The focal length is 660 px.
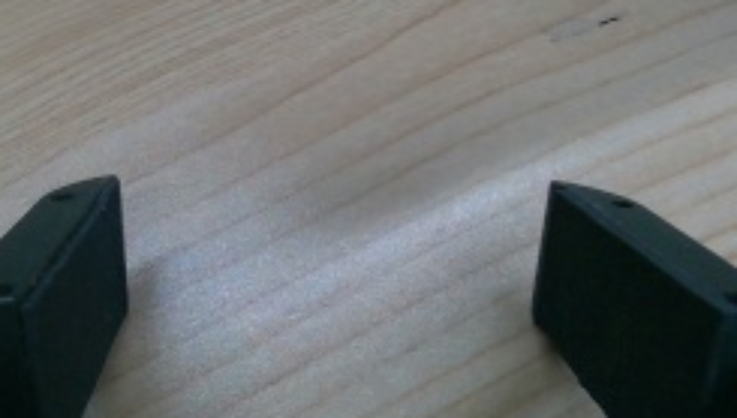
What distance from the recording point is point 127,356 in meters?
0.10

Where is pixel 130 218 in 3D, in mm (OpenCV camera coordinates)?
(-42, 2, 111)

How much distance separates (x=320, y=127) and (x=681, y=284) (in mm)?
72

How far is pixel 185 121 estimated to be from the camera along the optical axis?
4.76 inches

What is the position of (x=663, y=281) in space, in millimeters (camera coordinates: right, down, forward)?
(29, 7, 71)

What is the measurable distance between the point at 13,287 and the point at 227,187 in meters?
0.06

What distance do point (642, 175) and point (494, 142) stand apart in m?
0.03

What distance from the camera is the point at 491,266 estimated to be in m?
0.12

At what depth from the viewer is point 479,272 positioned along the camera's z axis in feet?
0.38

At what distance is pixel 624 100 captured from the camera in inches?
5.36

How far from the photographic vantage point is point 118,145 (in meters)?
0.12

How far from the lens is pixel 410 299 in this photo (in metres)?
0.11

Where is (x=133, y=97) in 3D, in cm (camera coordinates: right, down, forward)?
(-4.6, -2.2, 12.2)

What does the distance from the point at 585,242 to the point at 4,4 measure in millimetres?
122

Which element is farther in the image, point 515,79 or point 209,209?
point 515,79

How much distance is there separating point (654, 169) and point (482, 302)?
44 millimetres

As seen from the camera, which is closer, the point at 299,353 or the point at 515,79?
the point at 299,353

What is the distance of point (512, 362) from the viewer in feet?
0.36

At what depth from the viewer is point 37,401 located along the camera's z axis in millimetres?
60
